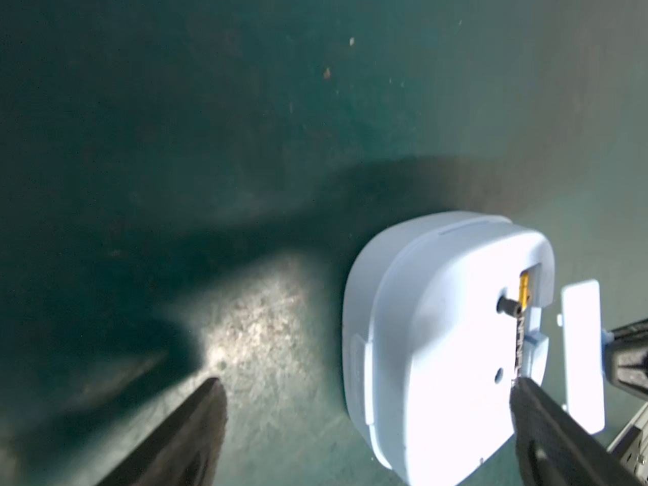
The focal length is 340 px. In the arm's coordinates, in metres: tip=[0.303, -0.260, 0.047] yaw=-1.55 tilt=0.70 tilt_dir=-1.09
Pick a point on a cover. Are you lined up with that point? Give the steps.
Cover: at (582, 353)
Spot straight below the gripper: (309, 343)
Error right in the image ≈ 0.090 m
Error up in the image ≈ -0.010 m
Image right, in the arm's axes = (cos(yaw), sin(yaw)) = (cos(-1.55), sin(-1.55)) = (0.021, -1.000)
Image up, in the arm's axes = (-sin(yaw), cos(yaw)) = (1.000, 0.021)
Move = error right · image right + error up · image up = 0.090 · (0.021, -1.000) + (-0.010) · (1.000, 0.021) = (-0.008, -0.090) m
Target = tip + move = (0.303, -0.260) + (-0.008, -0.090) = (0.295, -0.350) m
Length of the move = √((-0.008)² + (-0.090)²) = 0.090 m
Lined up (within 0.02 m)? 0.090 ≥ 0.02, so no
